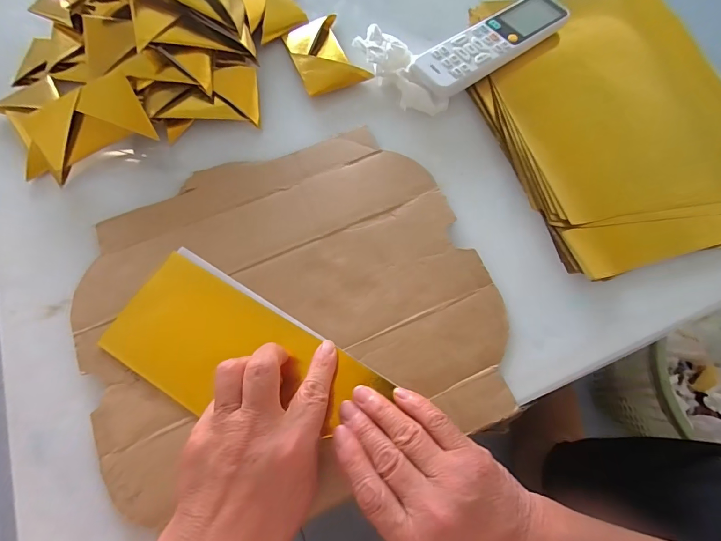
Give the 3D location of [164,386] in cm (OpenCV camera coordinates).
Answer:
(-14.3, 8.4, 28.2)

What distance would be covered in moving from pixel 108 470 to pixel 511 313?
31.4 cm

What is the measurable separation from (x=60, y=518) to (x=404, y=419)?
0.247m

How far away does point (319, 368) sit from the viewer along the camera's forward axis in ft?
0.883

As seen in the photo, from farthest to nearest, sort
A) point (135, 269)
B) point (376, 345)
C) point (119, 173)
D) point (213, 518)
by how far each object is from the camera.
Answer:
point (119, 173)
point (135, 269)
point (376, 345)
point (213, 518)

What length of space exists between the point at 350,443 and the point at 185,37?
0.377m

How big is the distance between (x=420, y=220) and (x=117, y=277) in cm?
25.6

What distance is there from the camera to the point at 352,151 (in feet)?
1.140

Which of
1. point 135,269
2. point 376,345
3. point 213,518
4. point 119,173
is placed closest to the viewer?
point 213,518

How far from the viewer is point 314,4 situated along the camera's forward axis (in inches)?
16.51

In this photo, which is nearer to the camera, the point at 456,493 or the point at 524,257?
the point at 456,493

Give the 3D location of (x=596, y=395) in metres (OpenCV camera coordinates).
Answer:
(0.412, 0.216, 0.645)

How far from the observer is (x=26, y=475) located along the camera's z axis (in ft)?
0.913

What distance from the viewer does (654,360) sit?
45.3 centimetres

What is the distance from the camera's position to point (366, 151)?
34.7 centimetres

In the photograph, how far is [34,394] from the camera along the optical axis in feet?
0.964

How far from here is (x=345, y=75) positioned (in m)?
0.374

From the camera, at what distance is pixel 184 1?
0.345m

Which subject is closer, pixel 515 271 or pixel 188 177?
pixel 515 271

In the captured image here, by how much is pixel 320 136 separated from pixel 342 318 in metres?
0.179

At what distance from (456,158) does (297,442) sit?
0.267m

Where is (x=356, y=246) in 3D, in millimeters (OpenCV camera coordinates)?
(-3, -21, 315)

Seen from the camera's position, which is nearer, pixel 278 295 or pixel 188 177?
pixel 278 295
